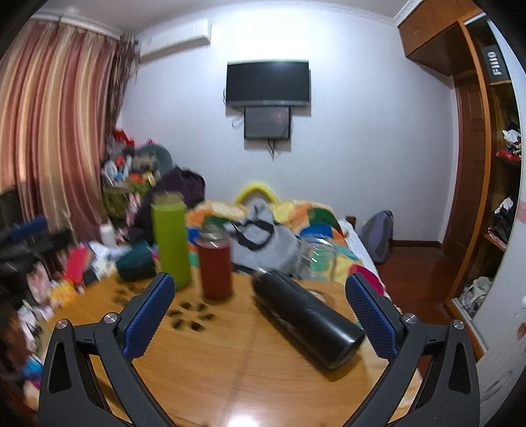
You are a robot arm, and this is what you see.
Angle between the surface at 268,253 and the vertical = 71 degrees
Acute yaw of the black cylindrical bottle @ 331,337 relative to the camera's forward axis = 32 degrees
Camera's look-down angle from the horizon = 13 degrees
